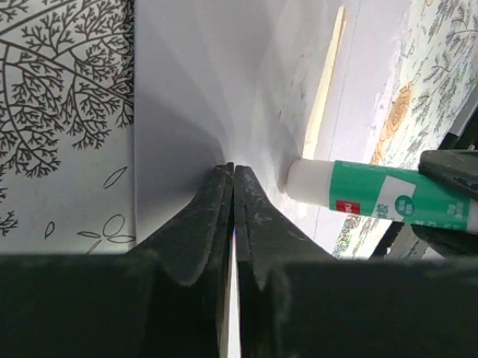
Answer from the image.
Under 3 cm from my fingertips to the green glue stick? No.
